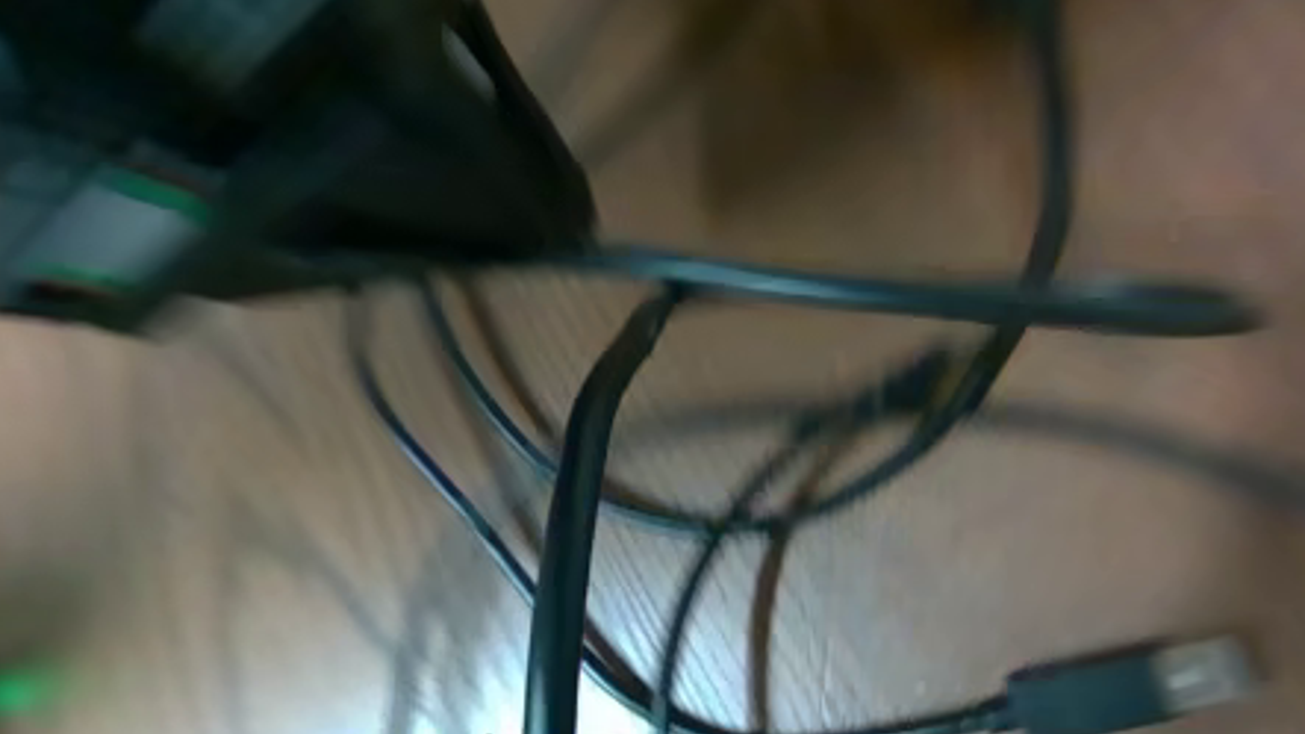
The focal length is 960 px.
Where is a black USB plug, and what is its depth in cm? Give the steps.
Pixel: (1103, 694)
Opposite edges: (1118, 649), (1134, 727)
Size in pixels = sqrt((1134 - 1118)^2 + (727 - 649)^2) = 80 px
Actual size: about 1.5 cm
Distance from the camera = focal length * actual size / size in pixels = 960 * 1.5 / 80 = 18.0 cm
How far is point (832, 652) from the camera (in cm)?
21.7
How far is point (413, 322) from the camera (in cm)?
28.2
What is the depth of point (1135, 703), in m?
0.187
